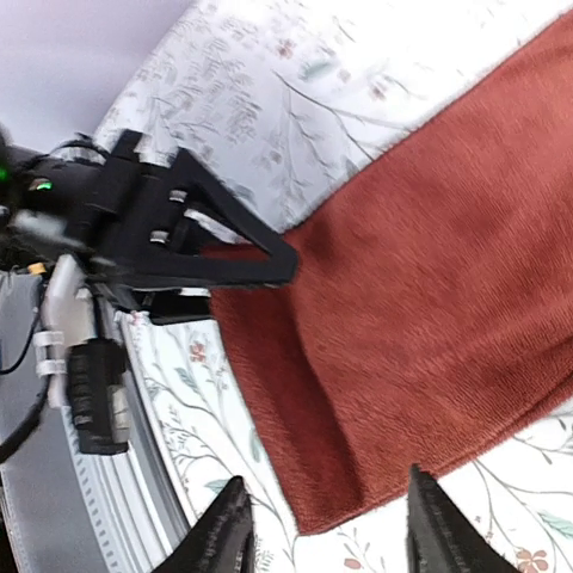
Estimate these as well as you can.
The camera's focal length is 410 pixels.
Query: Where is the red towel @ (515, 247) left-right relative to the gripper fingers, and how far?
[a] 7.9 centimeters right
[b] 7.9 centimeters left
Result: a
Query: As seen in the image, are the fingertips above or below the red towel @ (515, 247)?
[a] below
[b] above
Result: a
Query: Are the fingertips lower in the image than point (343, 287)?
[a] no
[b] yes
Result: b
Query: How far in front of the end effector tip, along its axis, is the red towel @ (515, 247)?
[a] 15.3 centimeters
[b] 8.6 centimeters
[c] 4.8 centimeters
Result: b
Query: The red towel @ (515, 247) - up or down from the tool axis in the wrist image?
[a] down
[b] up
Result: b
